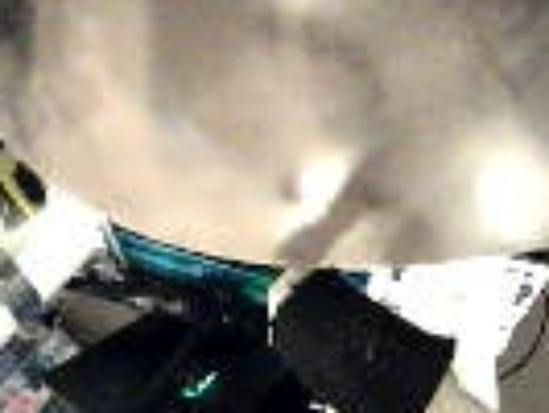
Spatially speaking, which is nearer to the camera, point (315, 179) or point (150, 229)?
point (315, 179)

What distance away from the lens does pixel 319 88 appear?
0.424 ft

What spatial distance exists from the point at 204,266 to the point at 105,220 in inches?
5.82

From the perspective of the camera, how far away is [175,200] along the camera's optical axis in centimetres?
20.8

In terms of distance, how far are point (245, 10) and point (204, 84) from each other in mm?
43

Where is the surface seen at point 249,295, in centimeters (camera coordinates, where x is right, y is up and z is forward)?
(-2.9, -10.1, 34.5)

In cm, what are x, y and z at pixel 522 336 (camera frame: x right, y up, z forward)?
(105.5, -55.4, 102.5)

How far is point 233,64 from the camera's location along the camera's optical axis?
0.138m

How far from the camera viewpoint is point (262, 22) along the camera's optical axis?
0.122m

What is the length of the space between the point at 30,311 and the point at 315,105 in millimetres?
389

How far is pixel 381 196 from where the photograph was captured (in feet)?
0.476

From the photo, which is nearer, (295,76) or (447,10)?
(447,10)

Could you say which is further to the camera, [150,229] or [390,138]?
[150,229]

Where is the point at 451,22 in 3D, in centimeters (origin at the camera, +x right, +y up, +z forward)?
(6.4, 6.8, 9.3)

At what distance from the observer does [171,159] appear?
0.618 ft

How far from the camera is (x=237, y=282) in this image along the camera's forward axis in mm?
341

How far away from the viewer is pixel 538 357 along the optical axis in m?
1.037

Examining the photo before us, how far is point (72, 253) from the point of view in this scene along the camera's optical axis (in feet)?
1.148

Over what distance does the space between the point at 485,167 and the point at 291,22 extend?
0.335ft

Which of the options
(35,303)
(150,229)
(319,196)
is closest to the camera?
(319,196)

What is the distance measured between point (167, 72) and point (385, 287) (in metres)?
0.224

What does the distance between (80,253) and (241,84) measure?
34.2 cm

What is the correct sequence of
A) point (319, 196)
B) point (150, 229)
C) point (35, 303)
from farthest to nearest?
point (35, 303)
point (150, 229)
point (319, 196)
